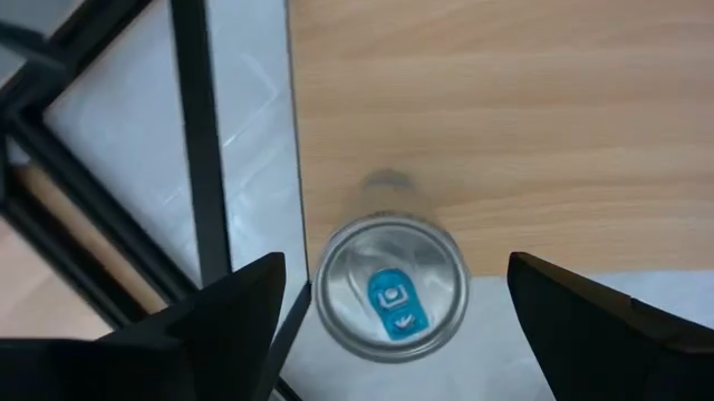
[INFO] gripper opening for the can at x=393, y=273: 1.9 inches
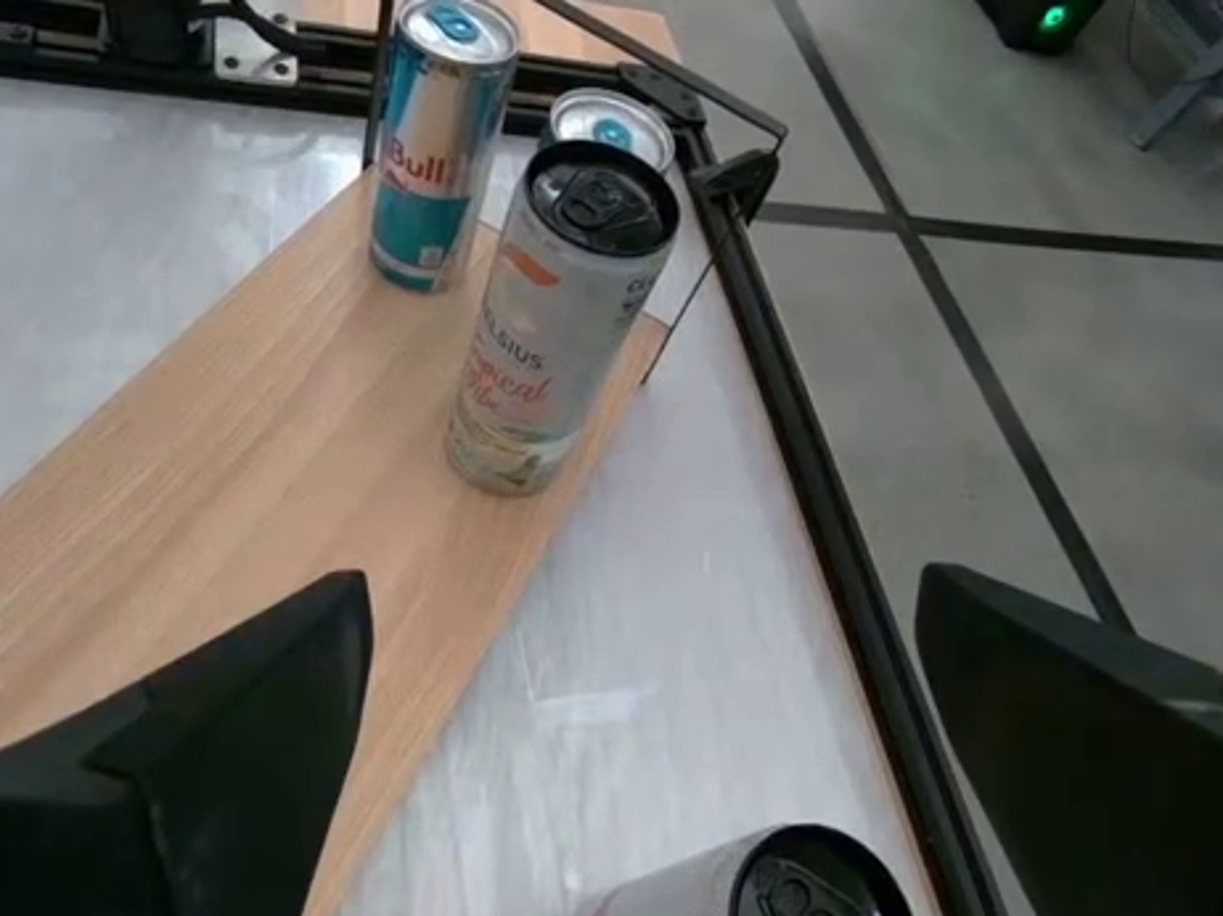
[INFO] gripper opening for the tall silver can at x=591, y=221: 2.0 inches
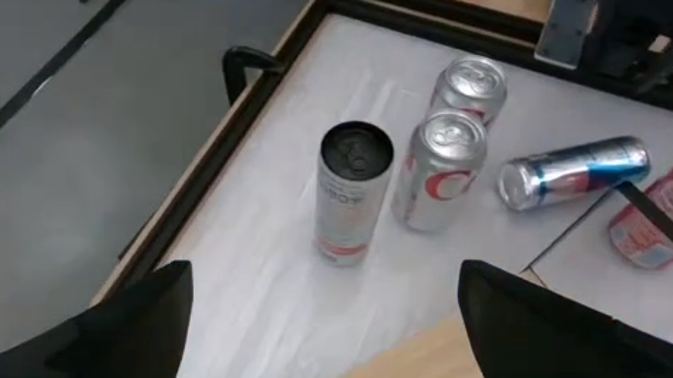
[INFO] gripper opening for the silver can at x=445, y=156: 2.2 inches
